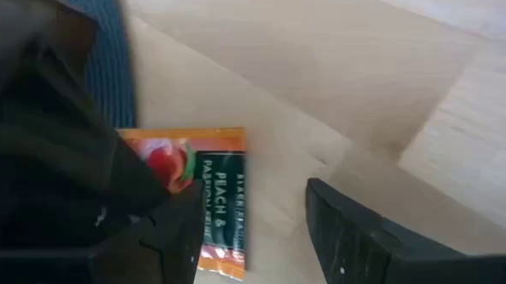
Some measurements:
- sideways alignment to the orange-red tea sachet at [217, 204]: Left: 1.8 cm.
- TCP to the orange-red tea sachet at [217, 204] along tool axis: 0.8 cm.
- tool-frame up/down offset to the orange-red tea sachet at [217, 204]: Down: 1.2 cm.
